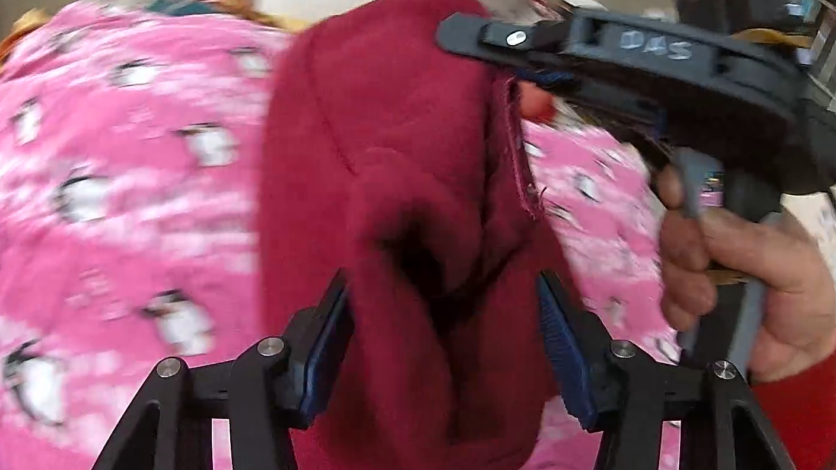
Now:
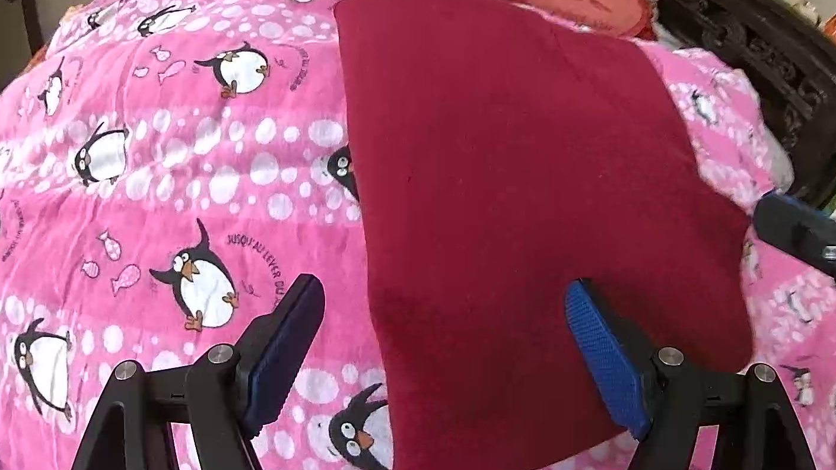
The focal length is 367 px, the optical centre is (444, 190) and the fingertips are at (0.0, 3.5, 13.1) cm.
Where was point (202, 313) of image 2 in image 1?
[182, 344]
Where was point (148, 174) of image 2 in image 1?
[127, 222]
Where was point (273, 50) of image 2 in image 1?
[234, 126]
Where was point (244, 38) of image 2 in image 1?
[210, 111]
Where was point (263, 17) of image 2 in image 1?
[224, 91]
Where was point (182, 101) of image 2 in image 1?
[160, 164]
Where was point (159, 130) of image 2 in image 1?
[138, 185]
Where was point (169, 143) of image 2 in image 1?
[147, 199]
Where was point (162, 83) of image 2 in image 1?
[141, 143]
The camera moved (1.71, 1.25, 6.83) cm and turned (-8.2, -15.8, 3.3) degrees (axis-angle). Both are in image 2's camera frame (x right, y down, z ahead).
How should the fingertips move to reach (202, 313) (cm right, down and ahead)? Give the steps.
In image 1: (182, 344)
Lens distortion: too large to triangulate
Depth ≈ 13.8 cm
Right of the camera ≈ -11.4 cm
Down from the camera ≈ 5.8 cm
Offset = (right, down, depth) - fingertips = (-11.4, 5.8, 13.8) - (0.0, 3.5, 13.1) = (-11.4, 2.3, 0.7) cm
If I closed now, would that point be between the fingertips? no
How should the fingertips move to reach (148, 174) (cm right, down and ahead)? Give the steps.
In image 1: (127, 222)
Lens distortion: too large to triangulate
Depth ≈ 16.3 cm
Right of the camera ≈ -17.4 cm
Down from the camera ≈ -1.0 cm
Offset = (right, down, depth) - fingertips = (-17.4, -1.0, 16.3) - (0.0, 3.5, 13.1) = (-17.4, -4.5, 3.2) cm
If I closed now, would that point be between the fingertips? no
